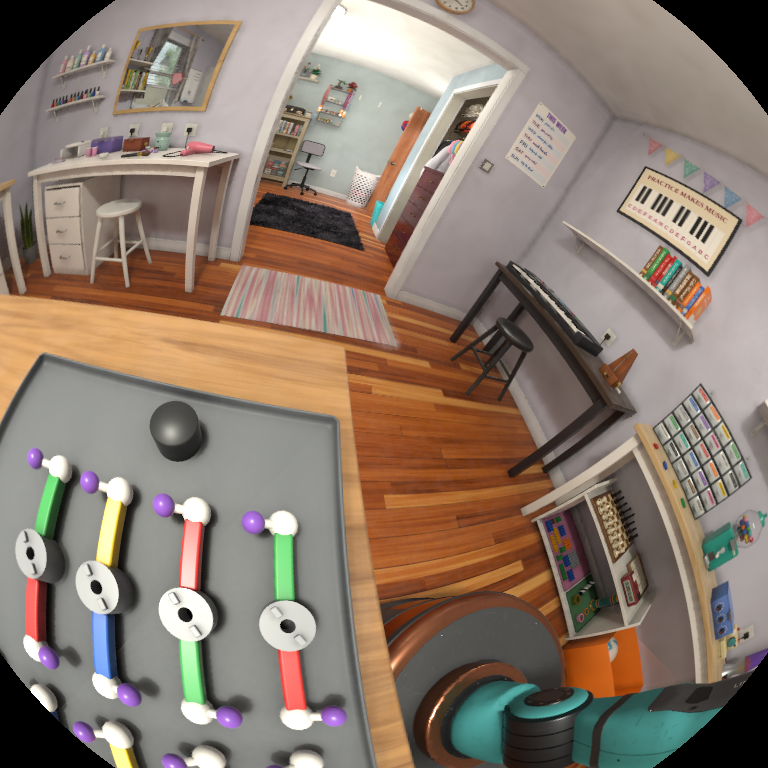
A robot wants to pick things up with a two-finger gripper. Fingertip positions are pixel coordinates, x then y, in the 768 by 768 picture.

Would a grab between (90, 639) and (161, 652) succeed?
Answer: No

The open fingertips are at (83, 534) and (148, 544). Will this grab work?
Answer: Yes

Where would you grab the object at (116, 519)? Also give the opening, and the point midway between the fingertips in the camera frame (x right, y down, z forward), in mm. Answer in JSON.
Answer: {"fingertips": [[92, 541], [136, 551]], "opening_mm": 36, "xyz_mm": [-168, 101, 96]}

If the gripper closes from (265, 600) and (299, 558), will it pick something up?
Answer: No

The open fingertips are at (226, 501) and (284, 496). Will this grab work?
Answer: No

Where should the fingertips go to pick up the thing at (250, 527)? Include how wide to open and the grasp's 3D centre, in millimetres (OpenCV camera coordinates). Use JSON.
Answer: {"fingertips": [[253, 582], [310, 576]], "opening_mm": 37, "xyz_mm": [-63, 122, 139]}

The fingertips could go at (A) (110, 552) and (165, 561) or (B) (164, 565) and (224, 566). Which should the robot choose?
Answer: B

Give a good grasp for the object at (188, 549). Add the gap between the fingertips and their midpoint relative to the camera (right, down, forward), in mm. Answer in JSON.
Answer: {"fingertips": [[150, 609], [233, 614]], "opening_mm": 54, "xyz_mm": [-112, 134, 98]}

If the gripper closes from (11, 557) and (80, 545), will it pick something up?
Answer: Yes

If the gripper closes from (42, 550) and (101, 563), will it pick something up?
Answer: No

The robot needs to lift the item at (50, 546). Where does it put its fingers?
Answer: [[9, 557], [82, 538]]

